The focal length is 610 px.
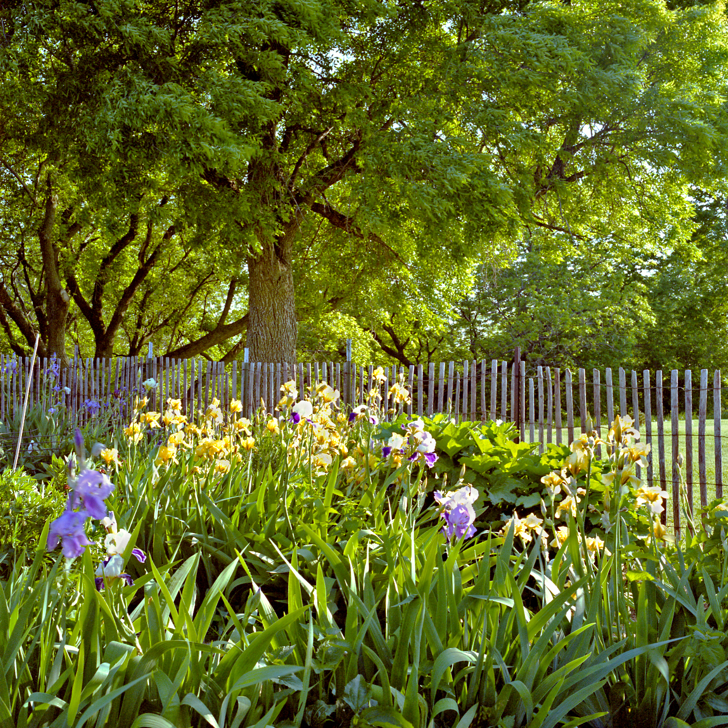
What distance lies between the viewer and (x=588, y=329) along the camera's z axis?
19.9 m

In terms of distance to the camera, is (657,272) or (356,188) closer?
(356,188)

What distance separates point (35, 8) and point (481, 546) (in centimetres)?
972

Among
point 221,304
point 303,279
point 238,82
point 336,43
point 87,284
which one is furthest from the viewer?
point 221,304

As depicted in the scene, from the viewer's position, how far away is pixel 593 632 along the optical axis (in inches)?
60.9

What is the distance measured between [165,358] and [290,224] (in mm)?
3455

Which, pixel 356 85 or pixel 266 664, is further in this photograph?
pixel 356 85

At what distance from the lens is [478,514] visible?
9.96 ft

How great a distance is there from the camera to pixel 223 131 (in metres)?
7.66

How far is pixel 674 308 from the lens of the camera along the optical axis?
889 inches

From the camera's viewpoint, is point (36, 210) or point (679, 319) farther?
point (679, 319)

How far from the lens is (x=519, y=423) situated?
6.32 metres

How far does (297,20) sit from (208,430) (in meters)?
7.45

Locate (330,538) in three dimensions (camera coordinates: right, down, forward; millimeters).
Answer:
(-115, 599, 2104)

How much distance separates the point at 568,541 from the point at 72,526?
50.2 inches

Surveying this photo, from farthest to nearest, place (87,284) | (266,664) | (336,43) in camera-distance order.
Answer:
(87,284) > (336,43) > (266,664)

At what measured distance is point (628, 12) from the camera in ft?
36.4

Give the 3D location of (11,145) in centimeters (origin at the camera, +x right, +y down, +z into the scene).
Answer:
(-754, -469, 1310)

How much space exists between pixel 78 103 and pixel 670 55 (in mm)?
10532

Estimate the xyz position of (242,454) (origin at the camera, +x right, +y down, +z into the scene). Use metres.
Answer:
(-0.65, 0.48, 3.27)

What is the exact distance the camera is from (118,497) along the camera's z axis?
2443mm

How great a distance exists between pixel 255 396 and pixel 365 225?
154 inches

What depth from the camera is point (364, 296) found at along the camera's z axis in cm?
1485
